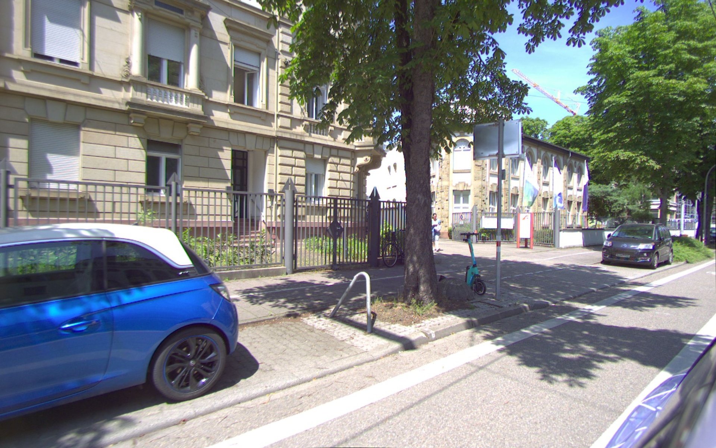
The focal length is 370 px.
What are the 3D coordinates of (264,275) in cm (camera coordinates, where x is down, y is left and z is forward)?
(127, 209, 876)

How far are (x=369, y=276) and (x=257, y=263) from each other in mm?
2712

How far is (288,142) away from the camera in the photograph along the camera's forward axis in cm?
1571

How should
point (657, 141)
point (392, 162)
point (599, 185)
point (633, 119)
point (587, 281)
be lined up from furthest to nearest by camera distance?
point (599, 185), point (392, 162), point (633, 119), point (657, 141), point (587, 281)

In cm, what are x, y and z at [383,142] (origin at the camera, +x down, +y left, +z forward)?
(-130, -53, 647)

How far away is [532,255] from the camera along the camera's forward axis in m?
15.8

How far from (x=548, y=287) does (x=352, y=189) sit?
10734 mm

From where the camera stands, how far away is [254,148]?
591 inches

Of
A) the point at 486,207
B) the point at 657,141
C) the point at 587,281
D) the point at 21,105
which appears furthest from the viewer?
the point at 486,207

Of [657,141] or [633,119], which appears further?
[633,119]

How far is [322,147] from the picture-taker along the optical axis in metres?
16.9

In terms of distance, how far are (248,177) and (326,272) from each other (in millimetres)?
8824

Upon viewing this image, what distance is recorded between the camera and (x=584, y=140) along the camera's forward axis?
147 feet

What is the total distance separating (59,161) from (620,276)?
17.2 meters

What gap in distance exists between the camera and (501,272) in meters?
10.8

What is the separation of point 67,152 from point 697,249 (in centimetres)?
2599

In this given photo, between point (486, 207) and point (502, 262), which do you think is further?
point (486, 207)

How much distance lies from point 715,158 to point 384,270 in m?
29.5

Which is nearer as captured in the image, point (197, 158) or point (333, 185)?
point (197, 158)

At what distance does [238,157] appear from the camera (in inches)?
653

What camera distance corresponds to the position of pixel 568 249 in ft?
60.2

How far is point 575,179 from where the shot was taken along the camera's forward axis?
119 ft

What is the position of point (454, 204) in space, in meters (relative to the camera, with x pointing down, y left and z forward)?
(-1.08, -7.22, 26.36)
